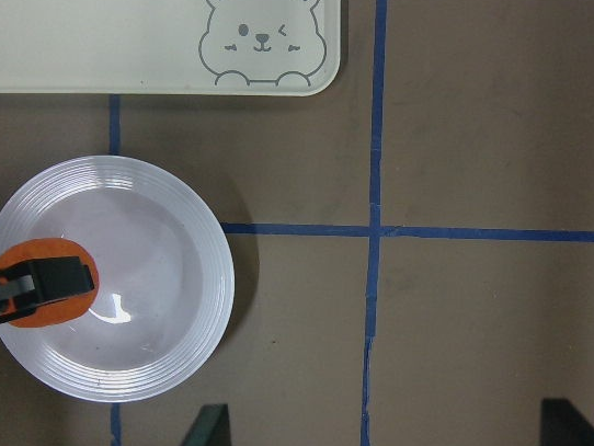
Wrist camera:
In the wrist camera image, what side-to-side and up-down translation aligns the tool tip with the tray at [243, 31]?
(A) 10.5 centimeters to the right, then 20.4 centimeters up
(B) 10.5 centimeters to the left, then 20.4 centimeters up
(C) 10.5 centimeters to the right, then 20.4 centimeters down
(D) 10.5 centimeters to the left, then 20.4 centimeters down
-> B
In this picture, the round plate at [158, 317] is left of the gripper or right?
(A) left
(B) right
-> A
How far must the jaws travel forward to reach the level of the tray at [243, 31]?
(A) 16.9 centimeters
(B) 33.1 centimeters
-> B
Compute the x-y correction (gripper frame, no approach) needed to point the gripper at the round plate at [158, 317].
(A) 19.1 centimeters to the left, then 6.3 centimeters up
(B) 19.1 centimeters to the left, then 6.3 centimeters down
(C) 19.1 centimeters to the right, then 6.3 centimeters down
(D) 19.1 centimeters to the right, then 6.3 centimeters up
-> B
